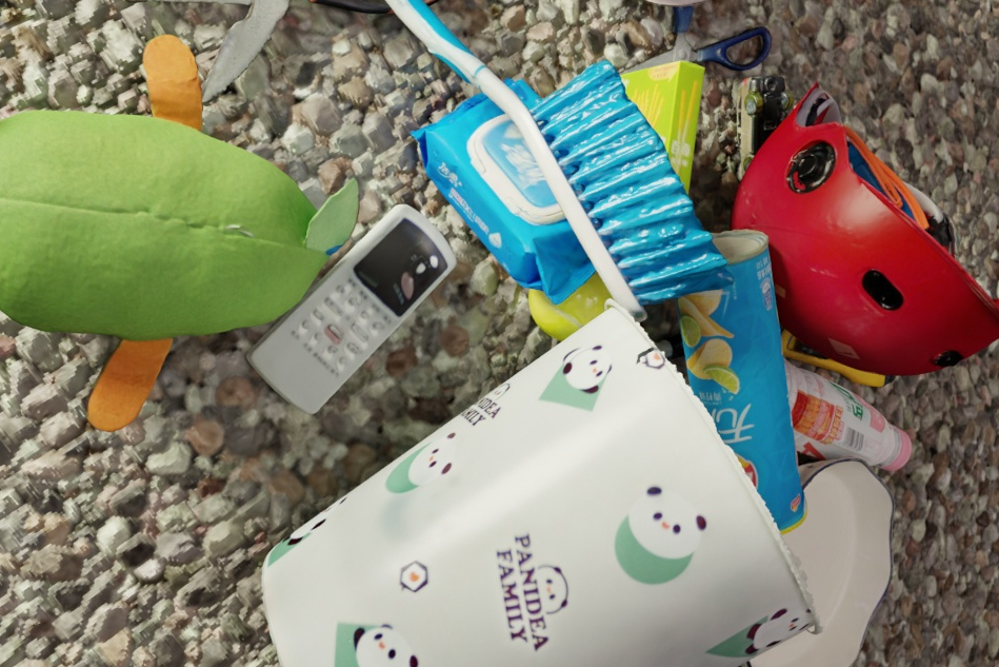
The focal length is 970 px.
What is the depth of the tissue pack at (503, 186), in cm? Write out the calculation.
Edge pixels: (450, 112), (563, 302)
Real size across the line of sight ≈ 15.1 cm
Apparent size = √((563 - 450)² + (302 - 112)²) = 221 px
Depth = focal length · real size / apparent size = 970 · 15.1 / 221 = 66.3 cm
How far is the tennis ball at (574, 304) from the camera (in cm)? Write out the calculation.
Edge pixels: (531, 315), (611, 296)
Real size across the line of sight ≈ 5.9 cm
Apparent size = √((611 - 531)² + (315 - 296)²) = 82 px
Depth = focal length · real size / apparent size = 970 · 5.9 / 82 = 69.8 cm
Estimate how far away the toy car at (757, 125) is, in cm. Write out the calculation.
Edge pixels: (740, 81), (744, 175)
Real size across the line of sight ≈ 7.8 cm
Apparent size = √((744 - 740)² + (175 - 81)²) = 94 px
Depth = focal length · real size / apparent size = 970 · 7.8 / 94 = 80.5 cm
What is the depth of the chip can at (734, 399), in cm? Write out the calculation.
Edge pixels: (740, 230), (782, 531)
Real size across the line of sight ≈ 21.4 cm
Apparent size = √((782 - 740)² + (531 - 230)²) = 304 px
Depth = focal length · real size / apparent size = 970 · 21.4 / 304 = 68.3 cm
